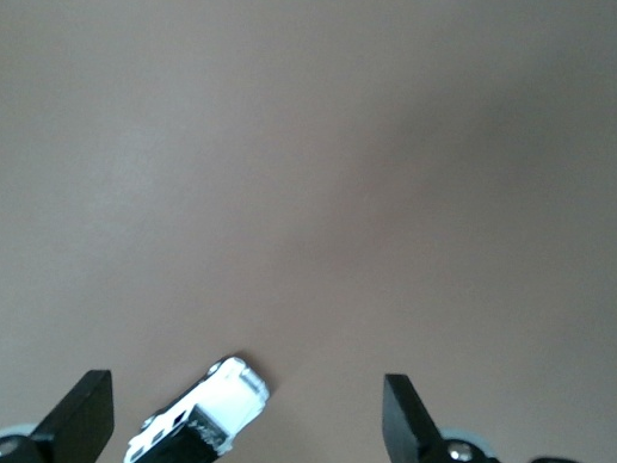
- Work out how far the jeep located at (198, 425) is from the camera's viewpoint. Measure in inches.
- Maybe 14.2 in.
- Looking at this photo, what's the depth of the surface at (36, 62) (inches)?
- I'd say 13.6 in.
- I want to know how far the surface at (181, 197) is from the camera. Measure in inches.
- It's 14.5 in away.
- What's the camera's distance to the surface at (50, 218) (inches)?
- Looks like 14.7 in.
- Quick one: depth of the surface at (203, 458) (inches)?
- It's 14.3 in away.
